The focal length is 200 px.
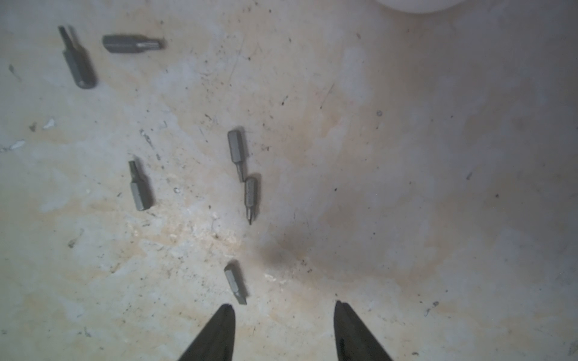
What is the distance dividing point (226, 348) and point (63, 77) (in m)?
0.143

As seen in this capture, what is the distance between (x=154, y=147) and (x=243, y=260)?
3.00 inches

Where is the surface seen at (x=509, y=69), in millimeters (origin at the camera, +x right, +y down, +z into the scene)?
(110, -55, 99)

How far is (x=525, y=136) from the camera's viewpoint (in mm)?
106

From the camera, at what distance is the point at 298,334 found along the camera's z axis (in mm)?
130

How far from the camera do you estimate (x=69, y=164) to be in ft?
0.360

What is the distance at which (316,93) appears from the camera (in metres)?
0.102

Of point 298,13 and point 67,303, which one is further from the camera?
point 67,303

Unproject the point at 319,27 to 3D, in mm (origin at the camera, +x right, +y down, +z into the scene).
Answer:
(16, -71, 96)

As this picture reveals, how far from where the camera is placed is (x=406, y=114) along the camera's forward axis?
0.340 ft

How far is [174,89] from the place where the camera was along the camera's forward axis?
102 millimetres

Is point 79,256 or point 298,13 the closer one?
point 298,13

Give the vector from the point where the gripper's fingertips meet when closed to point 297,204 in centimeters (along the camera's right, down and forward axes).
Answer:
(0.6, -4.2, 1.8)

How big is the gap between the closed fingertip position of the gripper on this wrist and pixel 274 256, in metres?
0.028

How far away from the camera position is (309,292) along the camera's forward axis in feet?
0.407

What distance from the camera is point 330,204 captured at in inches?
4.46

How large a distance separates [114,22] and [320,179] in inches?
4.83

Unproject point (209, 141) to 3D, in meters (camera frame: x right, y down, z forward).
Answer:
(-0.040, -0.023, 0.107)

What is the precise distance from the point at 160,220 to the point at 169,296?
0.047 meters

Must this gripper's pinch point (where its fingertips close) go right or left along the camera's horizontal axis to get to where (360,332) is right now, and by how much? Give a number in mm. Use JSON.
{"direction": "right", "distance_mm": 26}

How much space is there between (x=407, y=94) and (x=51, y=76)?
17.8 centimetres

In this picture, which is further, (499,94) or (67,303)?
(67,303)

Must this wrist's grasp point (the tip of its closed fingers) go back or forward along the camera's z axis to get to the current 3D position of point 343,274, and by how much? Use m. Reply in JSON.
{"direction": "forward", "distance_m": 0.027}

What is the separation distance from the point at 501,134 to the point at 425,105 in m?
0.044

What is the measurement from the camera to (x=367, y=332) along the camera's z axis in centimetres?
7.3
